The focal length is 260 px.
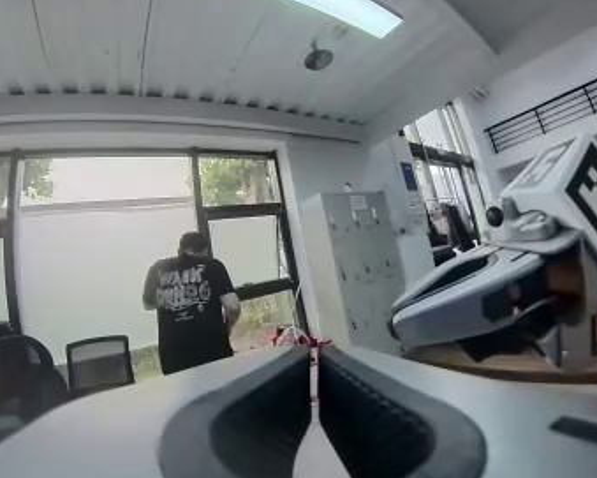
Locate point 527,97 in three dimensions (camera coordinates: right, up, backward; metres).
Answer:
(5.959, 3.535, -4.951)

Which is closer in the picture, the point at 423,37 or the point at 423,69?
the point at 423,37

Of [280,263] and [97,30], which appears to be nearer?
[97,30]

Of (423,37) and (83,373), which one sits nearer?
(83,373)

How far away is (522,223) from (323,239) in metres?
2.313

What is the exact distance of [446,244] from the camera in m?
3.726

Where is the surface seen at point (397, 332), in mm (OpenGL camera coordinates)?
(67, -65, -173)

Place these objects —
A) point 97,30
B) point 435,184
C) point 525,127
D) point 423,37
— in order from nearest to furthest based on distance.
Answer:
point 97,30, point 423,37, point 435,184, point 525,127

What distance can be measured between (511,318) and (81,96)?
9.196 feet

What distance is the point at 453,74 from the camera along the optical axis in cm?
213.6

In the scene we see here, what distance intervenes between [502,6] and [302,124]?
7.541 feet

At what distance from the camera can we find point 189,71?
184.0cm

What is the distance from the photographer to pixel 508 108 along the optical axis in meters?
5.447

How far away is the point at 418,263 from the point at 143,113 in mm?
3154

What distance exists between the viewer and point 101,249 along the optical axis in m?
2.094

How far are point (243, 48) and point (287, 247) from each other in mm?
2006

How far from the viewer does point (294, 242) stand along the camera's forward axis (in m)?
2.905

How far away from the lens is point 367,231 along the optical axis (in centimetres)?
260.2

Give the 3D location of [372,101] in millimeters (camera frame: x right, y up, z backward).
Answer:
(868, 1607, -2791)

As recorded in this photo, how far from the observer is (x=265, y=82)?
218.4 cm

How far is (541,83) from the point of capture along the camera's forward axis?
4560 millimetres

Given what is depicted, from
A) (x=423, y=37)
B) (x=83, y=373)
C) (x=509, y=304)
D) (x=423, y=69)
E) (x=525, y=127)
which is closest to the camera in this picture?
(x=509, y=304)

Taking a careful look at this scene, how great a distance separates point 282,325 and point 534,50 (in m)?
3.670
